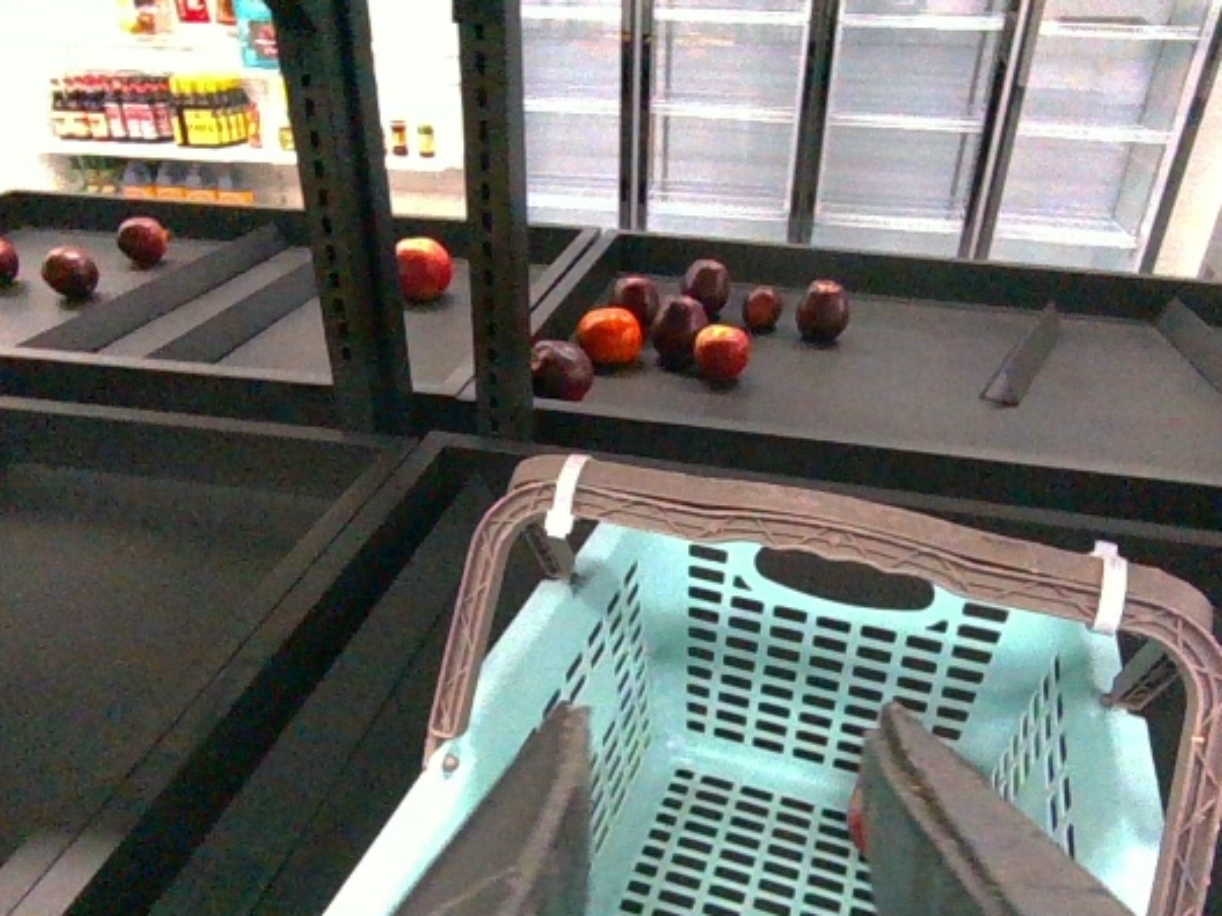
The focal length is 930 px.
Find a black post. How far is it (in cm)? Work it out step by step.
Location: (504, 274)
Edge pixels: (466, 204), (524, 201)
Size in the image = √((524 − 466)² + (204 − 201)²) = 58 px
Actual size ≈ 5.1 cm
Depth = focal length × actual size ÷ size in the image = 930 × 5.1 ÷ 58 = 81.8 cm
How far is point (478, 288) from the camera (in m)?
0.846
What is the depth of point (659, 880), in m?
0.551
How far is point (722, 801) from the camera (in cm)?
60.4
